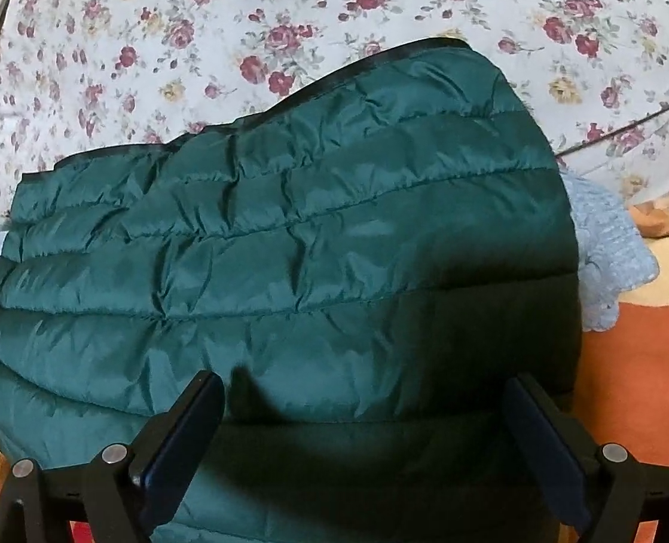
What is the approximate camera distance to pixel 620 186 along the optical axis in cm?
23.8

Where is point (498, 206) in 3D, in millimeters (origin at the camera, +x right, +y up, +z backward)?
(63, 25, -131)

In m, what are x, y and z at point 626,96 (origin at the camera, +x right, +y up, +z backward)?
(0.235, 0.146, -0.205)

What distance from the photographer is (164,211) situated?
0.182m

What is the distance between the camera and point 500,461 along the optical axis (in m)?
0.101

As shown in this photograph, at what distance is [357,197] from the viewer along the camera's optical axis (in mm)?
160

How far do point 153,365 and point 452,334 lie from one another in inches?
4.75

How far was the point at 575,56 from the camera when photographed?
0.701ft

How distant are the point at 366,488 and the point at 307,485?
0.020 meters

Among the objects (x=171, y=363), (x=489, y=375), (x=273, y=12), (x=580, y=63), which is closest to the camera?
(x=489, y=375)

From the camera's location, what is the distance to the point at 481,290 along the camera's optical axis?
12.3cm

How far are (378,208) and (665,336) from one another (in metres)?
0.224

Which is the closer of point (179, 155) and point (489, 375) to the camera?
point (489, 375)

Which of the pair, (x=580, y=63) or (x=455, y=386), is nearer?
(x=455, y=386)

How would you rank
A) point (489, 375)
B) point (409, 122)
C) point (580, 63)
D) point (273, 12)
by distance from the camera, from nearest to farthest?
point (489, 375) → point (409, 122) → point (580, 63) → point (273, 12)

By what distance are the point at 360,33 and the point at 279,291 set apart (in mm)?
239

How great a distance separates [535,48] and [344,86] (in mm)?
176

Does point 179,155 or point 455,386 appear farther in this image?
point 179,155

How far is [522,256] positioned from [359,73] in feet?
0.441

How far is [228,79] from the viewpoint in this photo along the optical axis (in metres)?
0.294

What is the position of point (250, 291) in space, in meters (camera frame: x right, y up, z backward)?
(-0.034, -0.008, -0.148)

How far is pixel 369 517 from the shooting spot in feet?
0.330

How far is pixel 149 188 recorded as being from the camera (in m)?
0.207
